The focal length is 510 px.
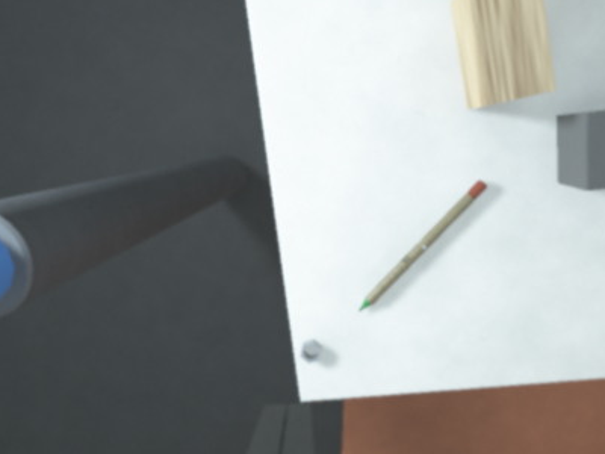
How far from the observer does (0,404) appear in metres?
1.373

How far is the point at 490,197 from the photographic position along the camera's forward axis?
375 millimetres

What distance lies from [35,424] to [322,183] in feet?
4.408

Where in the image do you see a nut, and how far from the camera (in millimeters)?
[307, 356], 409 millimeters

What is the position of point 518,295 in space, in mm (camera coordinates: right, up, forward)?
(168, -53, 387)

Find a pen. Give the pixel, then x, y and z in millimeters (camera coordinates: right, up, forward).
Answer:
(424, 244), at (92, -13, 379)

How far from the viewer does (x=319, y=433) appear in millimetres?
1298

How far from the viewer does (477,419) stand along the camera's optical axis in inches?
35.83

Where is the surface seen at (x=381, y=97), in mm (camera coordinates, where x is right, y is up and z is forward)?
(58, 94, 370)

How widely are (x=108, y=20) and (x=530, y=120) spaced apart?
1.063 metres

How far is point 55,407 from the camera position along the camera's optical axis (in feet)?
4.459

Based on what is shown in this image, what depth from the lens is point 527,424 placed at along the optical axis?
876 mm

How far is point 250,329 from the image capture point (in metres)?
1.263

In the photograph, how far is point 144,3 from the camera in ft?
3.756

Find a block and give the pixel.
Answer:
(502, 37)
